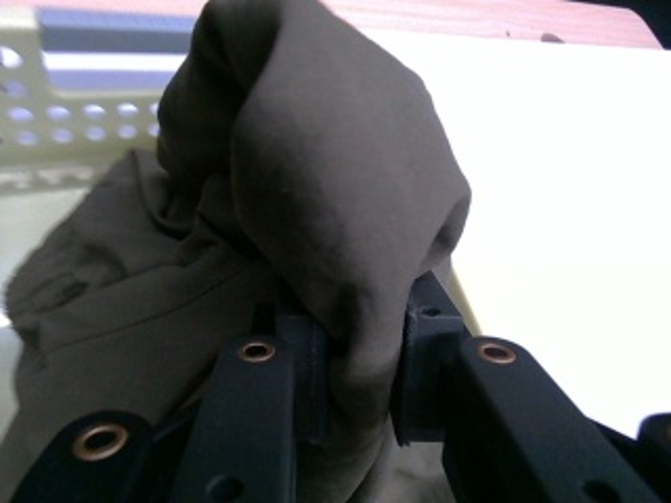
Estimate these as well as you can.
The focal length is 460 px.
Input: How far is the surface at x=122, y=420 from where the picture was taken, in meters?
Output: 0.059 m
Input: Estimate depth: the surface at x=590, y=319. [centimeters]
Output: 36.9 cm
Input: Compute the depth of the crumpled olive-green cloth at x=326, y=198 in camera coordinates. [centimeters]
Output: 7.5 cm
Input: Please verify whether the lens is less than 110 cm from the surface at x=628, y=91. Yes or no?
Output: yes
